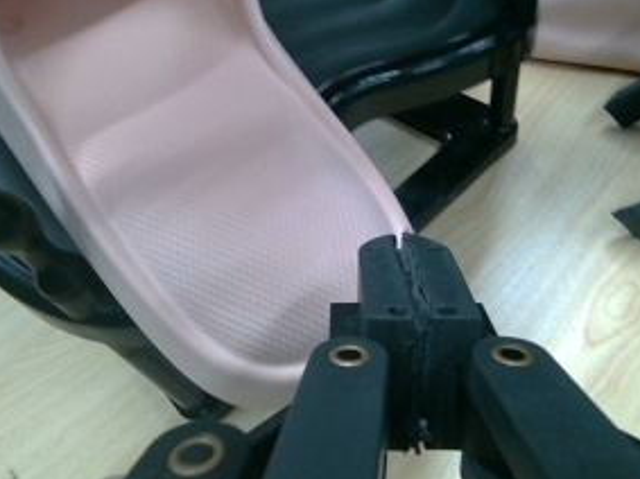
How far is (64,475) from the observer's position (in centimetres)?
24.0

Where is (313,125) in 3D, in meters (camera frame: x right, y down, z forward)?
(-0.002, -0.040, 0.172)

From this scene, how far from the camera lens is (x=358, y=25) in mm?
238

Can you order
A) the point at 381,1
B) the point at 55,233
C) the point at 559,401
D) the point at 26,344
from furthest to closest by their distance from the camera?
1. the point at 26,344
2. the point at 381,1
3. the point at 55,233
4. the point at 559,401

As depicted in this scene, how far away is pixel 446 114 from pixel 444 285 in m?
0.27

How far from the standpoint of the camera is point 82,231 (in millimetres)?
136

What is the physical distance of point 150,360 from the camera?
0.19m

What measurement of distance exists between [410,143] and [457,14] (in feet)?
0.35

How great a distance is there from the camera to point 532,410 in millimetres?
59

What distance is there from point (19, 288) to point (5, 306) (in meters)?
0.18

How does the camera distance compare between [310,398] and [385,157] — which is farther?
[385,157]

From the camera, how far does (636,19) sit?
31.4cm

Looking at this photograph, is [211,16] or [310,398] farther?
[211,16]

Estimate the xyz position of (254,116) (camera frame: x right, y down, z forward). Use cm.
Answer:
(-2.3, -4.3, 17.5)

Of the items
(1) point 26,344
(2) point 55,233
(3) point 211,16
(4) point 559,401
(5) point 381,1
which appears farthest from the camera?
(1) point 26,344

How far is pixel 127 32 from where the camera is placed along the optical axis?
180 mm

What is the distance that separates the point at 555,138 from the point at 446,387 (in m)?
0.29

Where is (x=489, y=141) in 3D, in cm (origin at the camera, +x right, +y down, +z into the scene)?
(10.8, -6.3, 30.7)

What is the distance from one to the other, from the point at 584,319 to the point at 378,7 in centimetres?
18.8

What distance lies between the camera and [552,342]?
233 millimetres

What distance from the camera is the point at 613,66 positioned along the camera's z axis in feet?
1.11

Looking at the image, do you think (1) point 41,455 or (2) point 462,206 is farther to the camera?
(2) point 462,206
